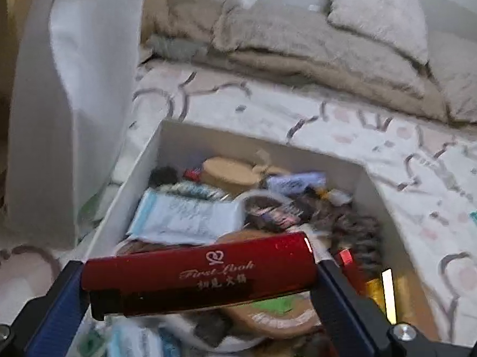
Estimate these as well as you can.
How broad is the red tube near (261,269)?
0.8 inches

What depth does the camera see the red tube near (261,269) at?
4.1 inches

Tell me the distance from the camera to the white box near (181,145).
15.6 inches

